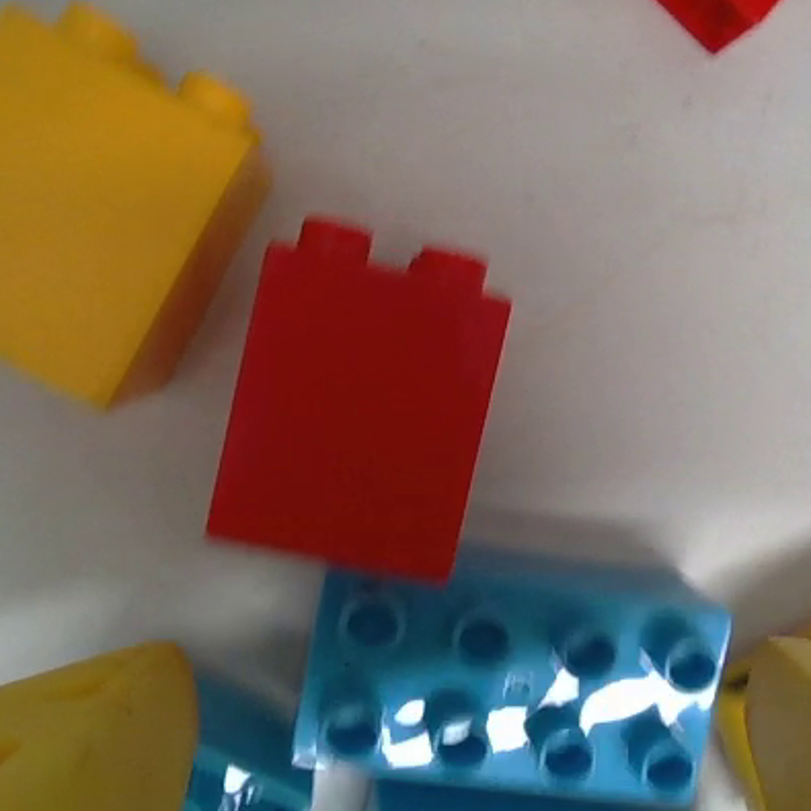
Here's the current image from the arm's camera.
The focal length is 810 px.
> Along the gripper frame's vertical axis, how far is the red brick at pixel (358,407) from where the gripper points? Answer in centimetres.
The TCP, moving up or down in the end effector's frame to center on the red brick at pixel (358,407), needs to go 2.5 centimetres up.
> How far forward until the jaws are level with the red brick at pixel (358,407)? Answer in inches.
The red brick at pixel (358,407) is 0.8 inches ahead.
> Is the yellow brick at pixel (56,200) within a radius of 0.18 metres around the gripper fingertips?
Yes
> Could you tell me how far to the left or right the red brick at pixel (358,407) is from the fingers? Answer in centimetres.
My estimate is 1.4 centimetres to the left.
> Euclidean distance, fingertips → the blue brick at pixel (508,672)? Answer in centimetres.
The fingertips are 2.8 centimetres from the blue brick at pixel (508,672).
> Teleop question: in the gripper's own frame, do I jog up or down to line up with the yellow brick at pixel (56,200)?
In the tool frame, pointing straight at the yellow brick at pixel (56,200) requires the gripper to move up.
